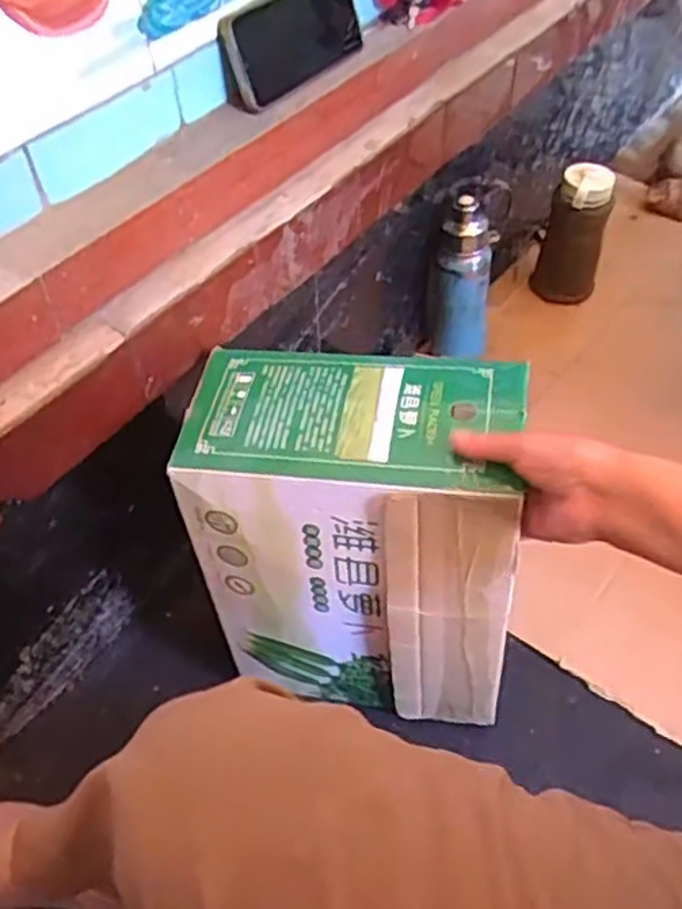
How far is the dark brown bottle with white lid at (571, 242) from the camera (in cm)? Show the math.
Endpoints: (596, 163), (555, 304)
Physical span ≈ 21.9 cm
Apparent span = √((596 − 555)² + (304 − 163)²) = 147 px
Focal length ≈ 810 px
Distance = focal length × physical span / apparent span = 810 × 21.9 / 147 = 120.7 cm
